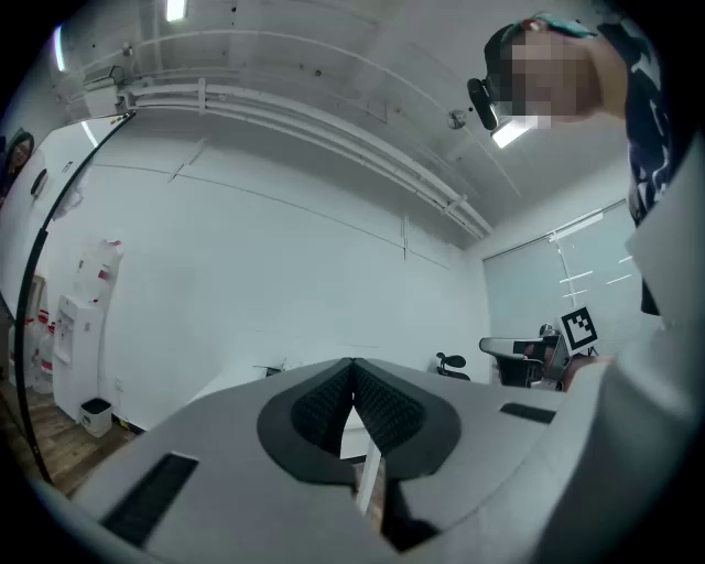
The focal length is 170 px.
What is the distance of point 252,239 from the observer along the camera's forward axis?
1.130 metres

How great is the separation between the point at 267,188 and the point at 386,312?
1.537m

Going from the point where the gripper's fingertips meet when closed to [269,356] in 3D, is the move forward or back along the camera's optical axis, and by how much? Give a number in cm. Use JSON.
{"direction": "forward", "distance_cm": 88.5}

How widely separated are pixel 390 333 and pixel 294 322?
2.762 feet

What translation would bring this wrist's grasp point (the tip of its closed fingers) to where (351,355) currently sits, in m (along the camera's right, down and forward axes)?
(0.003, 0.550, 1.134)

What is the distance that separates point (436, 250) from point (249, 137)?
2.646 m

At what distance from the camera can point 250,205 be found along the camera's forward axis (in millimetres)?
1177

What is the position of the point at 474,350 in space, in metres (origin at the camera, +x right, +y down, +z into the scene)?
(1.677, 0.978, 1.850)

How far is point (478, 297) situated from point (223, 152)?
3.523 m

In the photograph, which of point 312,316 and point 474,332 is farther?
point 474,332

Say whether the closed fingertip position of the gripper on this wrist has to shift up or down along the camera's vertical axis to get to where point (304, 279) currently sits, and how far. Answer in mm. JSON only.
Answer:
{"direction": "up", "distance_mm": 51}

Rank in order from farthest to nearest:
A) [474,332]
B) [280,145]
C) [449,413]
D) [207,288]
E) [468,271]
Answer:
[468,271]
[474,332]
[280,145]
[207,288]
[449,413]

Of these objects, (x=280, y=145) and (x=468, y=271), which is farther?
(x=468, y=271)

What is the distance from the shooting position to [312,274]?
1272mm

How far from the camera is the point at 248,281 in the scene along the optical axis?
3.459 feet

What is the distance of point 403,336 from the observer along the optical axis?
4.918 feet

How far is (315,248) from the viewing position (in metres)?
1.339

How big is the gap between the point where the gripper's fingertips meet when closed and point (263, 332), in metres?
1.129

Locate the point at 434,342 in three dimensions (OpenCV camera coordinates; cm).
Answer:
(93.1, 70.1, 166.5)

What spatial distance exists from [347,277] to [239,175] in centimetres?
134.0

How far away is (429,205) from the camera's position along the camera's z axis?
7.641ft

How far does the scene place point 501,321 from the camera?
65.98 inches

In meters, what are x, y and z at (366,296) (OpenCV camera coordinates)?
(0.137, 0.156, 1.432)

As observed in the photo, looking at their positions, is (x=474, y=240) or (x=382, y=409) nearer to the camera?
(x=382, y=409)

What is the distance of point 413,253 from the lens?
1.849 m

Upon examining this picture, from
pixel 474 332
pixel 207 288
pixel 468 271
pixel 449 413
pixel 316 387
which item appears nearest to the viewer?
pixel 449 413

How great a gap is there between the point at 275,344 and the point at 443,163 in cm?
277.9
